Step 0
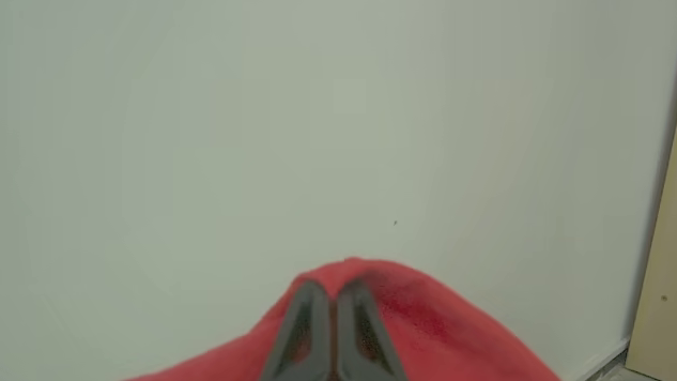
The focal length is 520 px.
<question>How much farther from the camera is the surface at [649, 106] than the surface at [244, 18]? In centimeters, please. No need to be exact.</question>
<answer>64 cm</answer>
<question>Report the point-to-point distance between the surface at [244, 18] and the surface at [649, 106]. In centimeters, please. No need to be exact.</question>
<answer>96 cm</answer>
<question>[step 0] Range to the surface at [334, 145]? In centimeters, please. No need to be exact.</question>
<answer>57 cm</answer>
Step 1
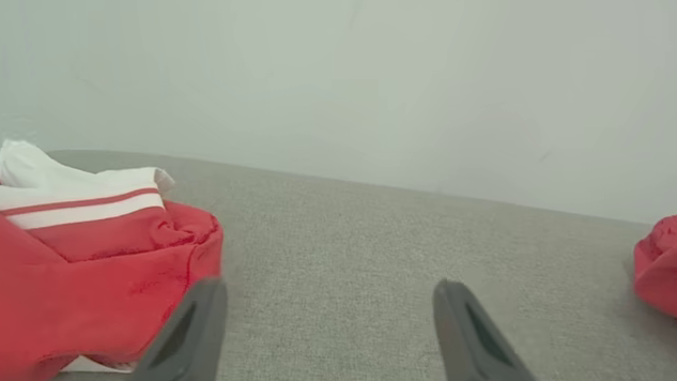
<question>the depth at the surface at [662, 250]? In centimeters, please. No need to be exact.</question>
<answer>36 cm</answer>
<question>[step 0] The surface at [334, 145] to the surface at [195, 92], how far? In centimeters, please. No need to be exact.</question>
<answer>17 cm</answer>
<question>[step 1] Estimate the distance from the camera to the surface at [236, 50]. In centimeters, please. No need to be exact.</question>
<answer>62 cm</answer>
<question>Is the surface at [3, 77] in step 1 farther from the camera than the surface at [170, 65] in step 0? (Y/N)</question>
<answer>Y</answer>
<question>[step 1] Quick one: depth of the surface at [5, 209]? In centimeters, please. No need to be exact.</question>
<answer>27 cm</answer>
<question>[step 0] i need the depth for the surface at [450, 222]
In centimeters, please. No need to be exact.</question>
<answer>72 cm</answer>
